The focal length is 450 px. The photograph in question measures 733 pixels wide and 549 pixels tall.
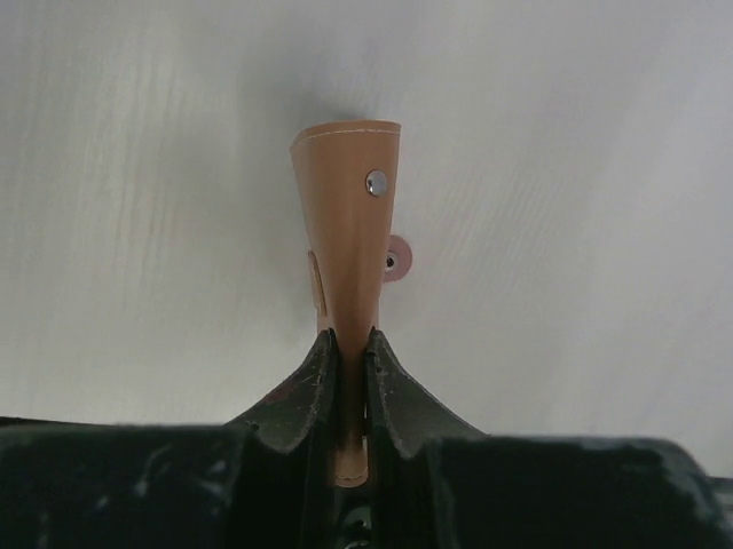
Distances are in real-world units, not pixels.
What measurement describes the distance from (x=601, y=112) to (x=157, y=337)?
0.233 metres

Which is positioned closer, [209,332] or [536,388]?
[209,332]

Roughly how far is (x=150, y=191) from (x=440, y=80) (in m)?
0.127

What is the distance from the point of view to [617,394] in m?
0.297

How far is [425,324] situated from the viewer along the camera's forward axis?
234 millimetres

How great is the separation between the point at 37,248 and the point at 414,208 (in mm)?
156

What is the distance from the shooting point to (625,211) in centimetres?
23.9

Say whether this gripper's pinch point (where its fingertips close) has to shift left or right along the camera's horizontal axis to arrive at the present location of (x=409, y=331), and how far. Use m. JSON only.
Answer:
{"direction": "right", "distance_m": 0.026}

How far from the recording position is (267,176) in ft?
0.608

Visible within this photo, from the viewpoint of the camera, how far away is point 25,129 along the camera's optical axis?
0.158m

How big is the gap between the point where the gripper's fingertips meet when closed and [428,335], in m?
0.097

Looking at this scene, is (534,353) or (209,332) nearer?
(209,332)

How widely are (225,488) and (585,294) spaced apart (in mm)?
259

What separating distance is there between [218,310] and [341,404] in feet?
0.328

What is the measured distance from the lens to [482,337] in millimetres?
248

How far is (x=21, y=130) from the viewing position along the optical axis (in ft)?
0.517

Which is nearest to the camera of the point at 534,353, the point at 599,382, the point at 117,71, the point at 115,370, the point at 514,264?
the point at 117,71

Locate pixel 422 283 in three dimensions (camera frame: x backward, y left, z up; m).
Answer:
(-0.224, -0.028, -0.002)

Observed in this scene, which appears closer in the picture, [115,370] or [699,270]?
[115,370]

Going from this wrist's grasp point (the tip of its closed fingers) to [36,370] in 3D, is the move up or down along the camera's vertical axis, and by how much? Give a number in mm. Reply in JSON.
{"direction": "down", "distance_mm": 20}

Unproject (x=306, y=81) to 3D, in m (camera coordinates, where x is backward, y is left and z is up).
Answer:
(-0.175, 0.024, 0.077)

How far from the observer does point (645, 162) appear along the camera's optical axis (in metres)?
0.230

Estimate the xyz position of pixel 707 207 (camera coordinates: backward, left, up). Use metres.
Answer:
(-0.253, -0.195, 0.040)

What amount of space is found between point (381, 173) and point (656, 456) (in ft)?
0.327

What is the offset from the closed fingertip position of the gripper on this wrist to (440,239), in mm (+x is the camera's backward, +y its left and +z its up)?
(-68, -39, 39)

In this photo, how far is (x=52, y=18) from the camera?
0.148 metres

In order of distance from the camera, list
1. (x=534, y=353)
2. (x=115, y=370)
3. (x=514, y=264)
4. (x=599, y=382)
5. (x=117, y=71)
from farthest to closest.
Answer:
(x=599, y=382) → (x=534, y=353) → (x=514, y=264) → (x=115, y=370) → (x=117, y=71)
